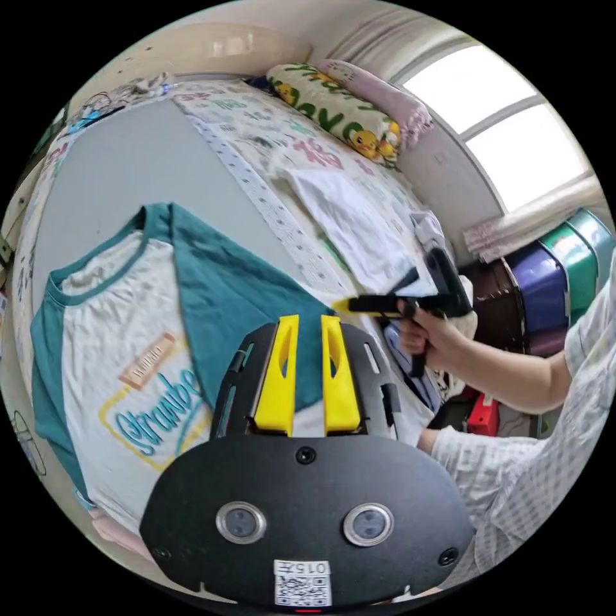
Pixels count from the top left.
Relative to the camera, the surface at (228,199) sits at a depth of 0.310 meters.
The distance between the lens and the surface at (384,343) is 0.429 meters.
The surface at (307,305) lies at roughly 0.319 meters from the camera.
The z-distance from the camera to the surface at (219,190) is 0.304 meters.
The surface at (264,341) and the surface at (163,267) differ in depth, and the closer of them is the surface at (264,341).
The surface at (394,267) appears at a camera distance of 0.503 meters.
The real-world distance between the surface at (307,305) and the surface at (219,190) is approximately 0.314 meters.
